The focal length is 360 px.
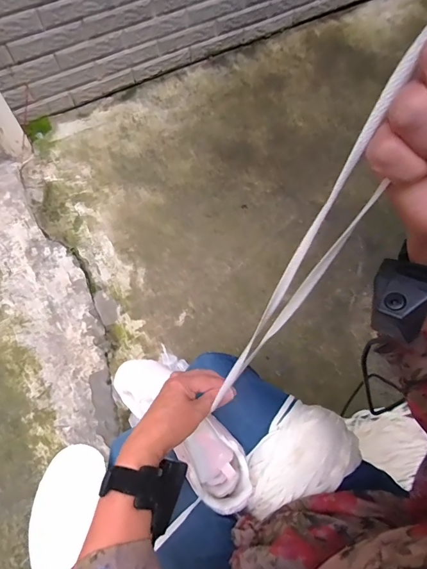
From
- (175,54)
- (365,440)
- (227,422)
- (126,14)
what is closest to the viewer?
(227,422)

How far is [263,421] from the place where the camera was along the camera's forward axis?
0.556 meters

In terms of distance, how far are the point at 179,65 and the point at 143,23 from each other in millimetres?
223

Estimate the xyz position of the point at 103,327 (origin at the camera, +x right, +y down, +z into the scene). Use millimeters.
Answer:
(-323, 127, 1049)

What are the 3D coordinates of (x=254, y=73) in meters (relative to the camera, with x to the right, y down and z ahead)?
(0.167, -0.853, 1.443)

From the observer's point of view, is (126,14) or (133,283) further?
(126,14)

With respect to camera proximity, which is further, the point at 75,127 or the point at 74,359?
the point at 75,127

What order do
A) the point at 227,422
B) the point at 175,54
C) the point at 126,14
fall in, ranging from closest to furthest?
1. the point at 227,422
2. the point at 126,14
3. the point at 175,54

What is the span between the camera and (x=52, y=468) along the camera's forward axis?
0.510 m

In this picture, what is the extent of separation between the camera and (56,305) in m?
1.067

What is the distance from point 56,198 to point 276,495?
1.127m

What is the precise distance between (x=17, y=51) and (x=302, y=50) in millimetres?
1201

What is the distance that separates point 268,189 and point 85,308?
79.6cm

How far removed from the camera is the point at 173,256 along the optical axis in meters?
1.153

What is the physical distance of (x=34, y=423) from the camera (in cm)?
93.7

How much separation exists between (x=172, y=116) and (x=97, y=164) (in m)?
0.358

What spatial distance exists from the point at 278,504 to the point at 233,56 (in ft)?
5.507

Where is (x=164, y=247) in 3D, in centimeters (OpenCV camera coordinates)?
(-16.0, -12.2, 116.2)

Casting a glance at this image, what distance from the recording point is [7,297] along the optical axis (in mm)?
1077

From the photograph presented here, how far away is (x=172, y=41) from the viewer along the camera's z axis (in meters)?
1.387

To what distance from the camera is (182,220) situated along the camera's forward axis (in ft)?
3.926

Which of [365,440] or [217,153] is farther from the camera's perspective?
[217,153]

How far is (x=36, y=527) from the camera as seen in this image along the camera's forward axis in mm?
477
